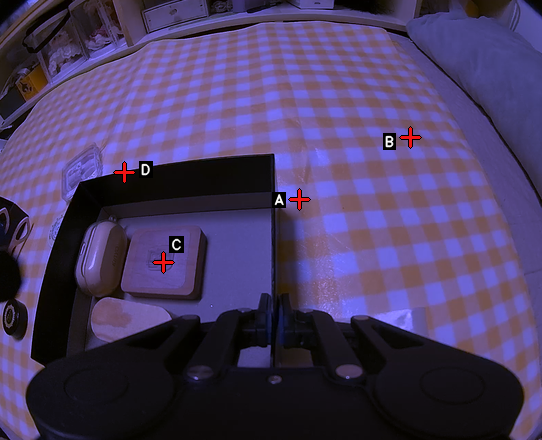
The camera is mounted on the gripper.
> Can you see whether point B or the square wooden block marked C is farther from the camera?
point B
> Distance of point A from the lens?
about 9.4 in
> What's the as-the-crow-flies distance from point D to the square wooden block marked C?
about 3.4 in
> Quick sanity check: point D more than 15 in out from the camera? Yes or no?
no
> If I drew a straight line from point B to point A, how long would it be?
about 6.8 in
